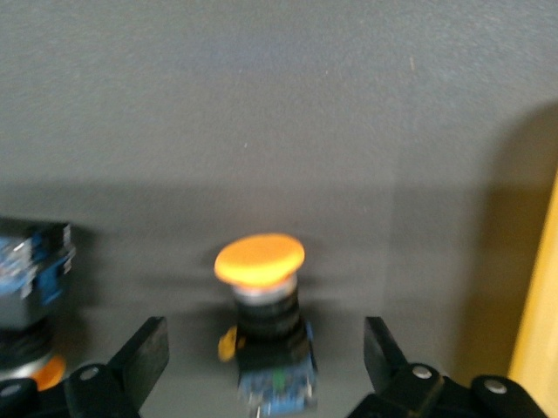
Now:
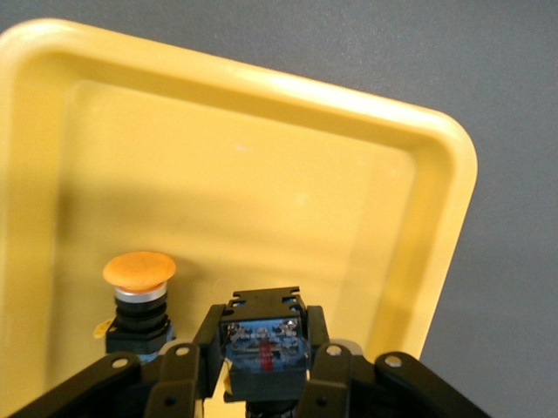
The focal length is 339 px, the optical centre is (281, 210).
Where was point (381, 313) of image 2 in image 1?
out of view
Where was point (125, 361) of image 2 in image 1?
on the gripper
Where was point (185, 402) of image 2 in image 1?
on the gripper
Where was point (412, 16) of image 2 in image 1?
out of view
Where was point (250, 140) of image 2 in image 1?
out of view
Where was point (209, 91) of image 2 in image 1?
out of view
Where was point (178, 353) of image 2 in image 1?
on the gripper
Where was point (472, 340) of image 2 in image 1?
out of view
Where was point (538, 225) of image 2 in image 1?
out of view
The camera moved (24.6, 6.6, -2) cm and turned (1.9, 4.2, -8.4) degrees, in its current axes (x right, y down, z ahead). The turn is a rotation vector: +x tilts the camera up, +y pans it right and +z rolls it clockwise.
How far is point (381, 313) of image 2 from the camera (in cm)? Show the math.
In image 1: out of view, so can't triangulate
Estimated depth ≈ 23.8 cm
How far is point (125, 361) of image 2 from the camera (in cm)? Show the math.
In image 1: it moves with the camera, so can't triangulate
Estimated depth ≈ 10.9 cm
